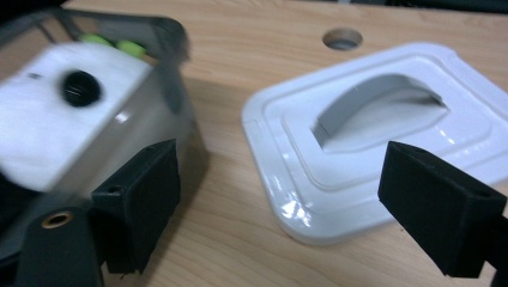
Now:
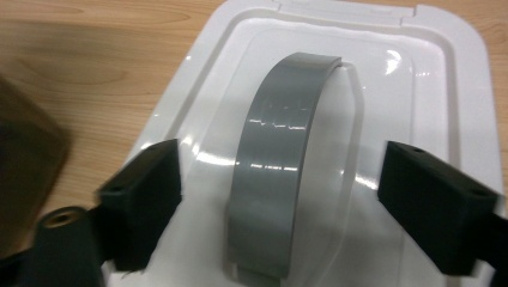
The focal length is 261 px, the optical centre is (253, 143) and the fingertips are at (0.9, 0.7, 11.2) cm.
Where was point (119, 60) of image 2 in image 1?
[235, 109]
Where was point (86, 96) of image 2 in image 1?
[218, 131]
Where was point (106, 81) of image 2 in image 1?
[228, 122]
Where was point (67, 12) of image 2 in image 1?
[201, 72]
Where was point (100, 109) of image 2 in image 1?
[226, 140]
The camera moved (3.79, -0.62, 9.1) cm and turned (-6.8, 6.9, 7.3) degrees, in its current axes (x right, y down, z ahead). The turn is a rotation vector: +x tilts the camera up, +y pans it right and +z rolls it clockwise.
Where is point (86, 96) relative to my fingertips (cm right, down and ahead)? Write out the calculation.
Match in image 1: (218, 131)
Lens distortion: small
With the camera's turn undone = (218, 131) rotated by (6.8, -6.9, -7.3) degrees = (181, 106)
Disparity in x = 181 - 86 = 95 px
Pixels from centre = 181 - 253 = -72 px
Depth = (focal length * move right - pixels from centre * move ahead) / disparity = (261 * 3.79 - (-72) * 9.1) / 95 = (989.19 - (-655.2)) / 95 = 1644.39 / 95 = 17.3 cm
Right of the camera = (x - centre x) * depth / focal length = (86 - 253) * 17.3 / 261 = -11.1 cm
Down from the camera = (y - centre y) * depth / focal length = (96 - 143) * 17.3 / 261 = -3.1 cm
From the fingertips = (right, down, depth) - fingertips = (-11.1, -3.1, 17.3) - (0.9, 0.7, 11.2) = (-12.0, -3.8, 6.1) cm
If I closed now, would that point be between the fingertips? no
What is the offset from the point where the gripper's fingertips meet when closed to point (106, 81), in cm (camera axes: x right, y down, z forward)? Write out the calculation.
Match in image 1: (228, 122)
Lens distortion: small
With the camera's turn undone = (228, 122) rotated by (6.8, -6.9, -7.3) degrees = (191, 95)
Disparity in x = 191 - 106 = 85 px
Pixels from centre = 191 - 253 = -62 px
Depth = (focal length * move right - pixels from centre * move ahead) / disparity = (261 * 3.79 - (-62) * 9.1) / 85 = (989.19 - (-564.2)) / 85 = 1553.39 / 85 = 18.3 cm
Right of the camera ≈ -10.5 cm
Down from the camera ≈ -4.3 cm
From the fingertips = (right, down, depth) - fingertips = (-10.5, -4.3, 18.3) - (0.9, 0.7, 11.2) = (-11.4, -5.0, 7.1) cm
If I closed now, would that point be between the fingertips? no
